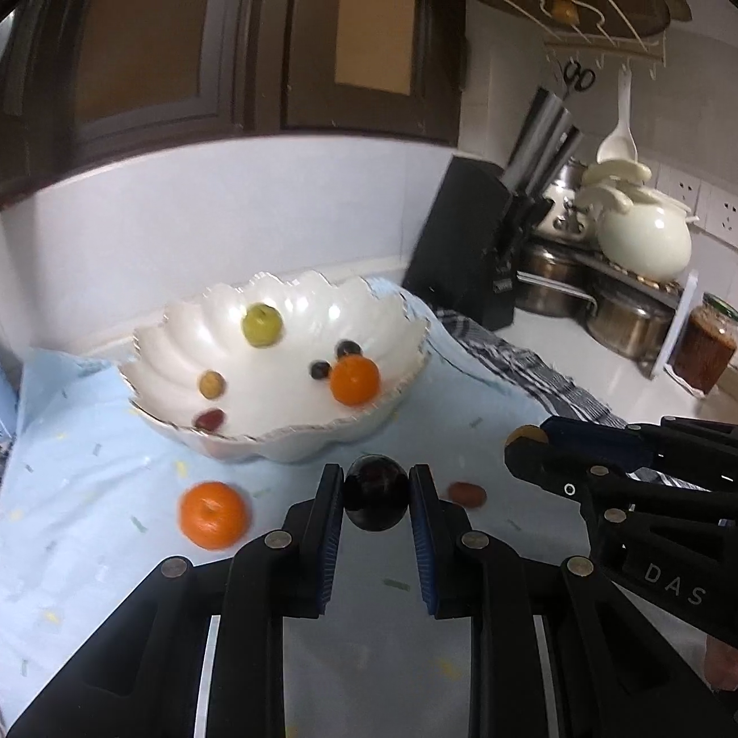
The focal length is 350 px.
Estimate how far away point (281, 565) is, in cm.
7.1
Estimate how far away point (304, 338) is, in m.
0.40
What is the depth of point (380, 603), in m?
0.18
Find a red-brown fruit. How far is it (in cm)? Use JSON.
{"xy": [466, 493], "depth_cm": 23.8}
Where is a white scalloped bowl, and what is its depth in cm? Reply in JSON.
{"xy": [176, 364], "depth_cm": 32.1}
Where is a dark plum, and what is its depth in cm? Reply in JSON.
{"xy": [374, 500], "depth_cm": 11.4}
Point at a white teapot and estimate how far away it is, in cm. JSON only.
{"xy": [644, 236], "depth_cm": 32.8}
